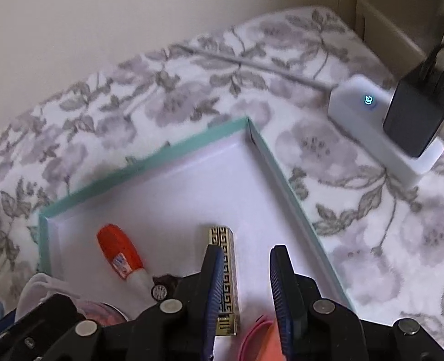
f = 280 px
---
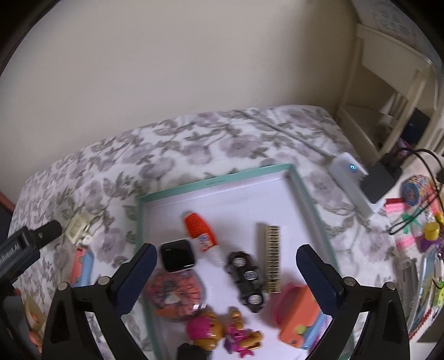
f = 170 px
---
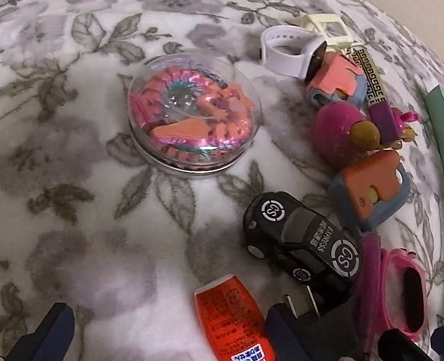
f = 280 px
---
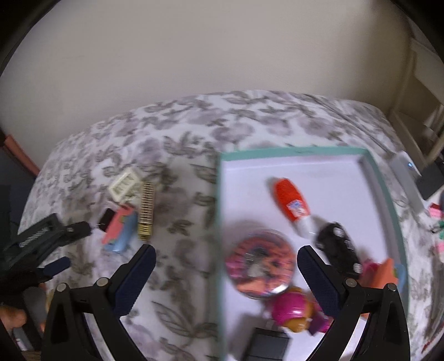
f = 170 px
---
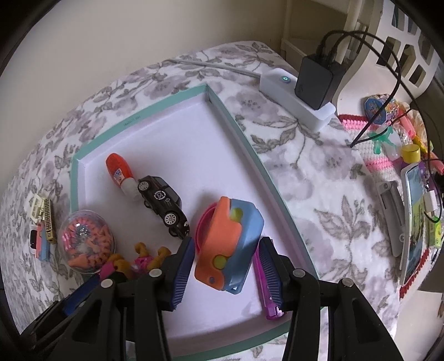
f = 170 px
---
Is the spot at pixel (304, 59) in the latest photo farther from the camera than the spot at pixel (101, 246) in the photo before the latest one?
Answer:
No.
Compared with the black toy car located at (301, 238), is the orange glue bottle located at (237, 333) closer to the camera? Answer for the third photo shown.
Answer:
Yes.
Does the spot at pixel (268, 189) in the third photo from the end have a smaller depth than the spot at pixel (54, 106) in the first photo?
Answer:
Yes.
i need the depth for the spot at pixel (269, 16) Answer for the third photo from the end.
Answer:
0.241m.
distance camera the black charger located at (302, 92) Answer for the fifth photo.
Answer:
0.170m.
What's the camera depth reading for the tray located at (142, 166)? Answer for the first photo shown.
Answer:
0.249m.
